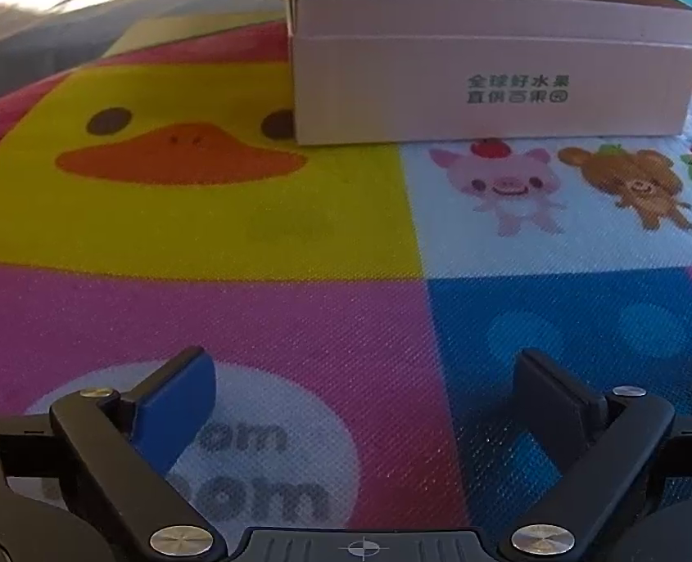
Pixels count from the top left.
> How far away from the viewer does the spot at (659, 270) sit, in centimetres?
19.9
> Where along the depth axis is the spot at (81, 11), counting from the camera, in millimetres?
746
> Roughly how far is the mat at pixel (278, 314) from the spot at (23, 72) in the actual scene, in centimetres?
74.3
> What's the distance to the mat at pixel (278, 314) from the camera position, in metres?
0.186
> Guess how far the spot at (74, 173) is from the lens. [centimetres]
24.5
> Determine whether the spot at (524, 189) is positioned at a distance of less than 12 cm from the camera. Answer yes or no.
No
